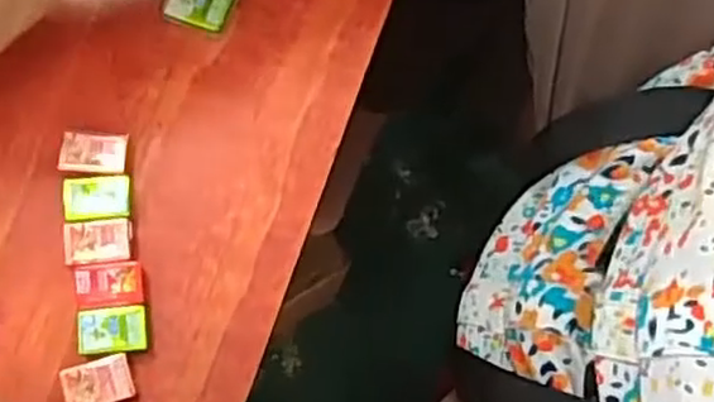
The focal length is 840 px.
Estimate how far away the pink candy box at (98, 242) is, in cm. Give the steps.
Edges: (63, 246), (134, 238)
Actual span ≈ 2.7 cm
Span in pixels = √((134 - 63)² + (246 - 238)²) = 71 px
Distance from the camera = focal length · actual span / span in pixels = 840 · 2.7 / 71 = 31.9 cm
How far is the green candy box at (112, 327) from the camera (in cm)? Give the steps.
Edges: (76, 334), (148, 328)
Actual span ≈ 2.7 cm
Span in pixels = √((148 - 76)² + (334 - 328)²) = 72 px
Distance from the camera = focal length · actual span / span in pixels = 840 · 2.7 / 72 = 31.5 cm
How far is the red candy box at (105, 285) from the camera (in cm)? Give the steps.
Edges: (74, 288), (145, 281)
Actual span ≈ 2.7 cm
Span in pixels = √((145 - 74)² + (288 - 281)²) = 71 px
Distance from the camera = focal length · actual span / span in pixels = 840 · 2.7 / 71 = 31.9 cm
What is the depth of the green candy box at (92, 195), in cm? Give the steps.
Edges: (61, 199), (131, 194)
Actual span ≈ 2.7 cm
Span in pixels = √((131 - 61)² + (199 - 194)²) = 70 px
Distance from the camera = focal length · actual span / span in pixels = 840 · 2.7 / 70 = 32.4 cm
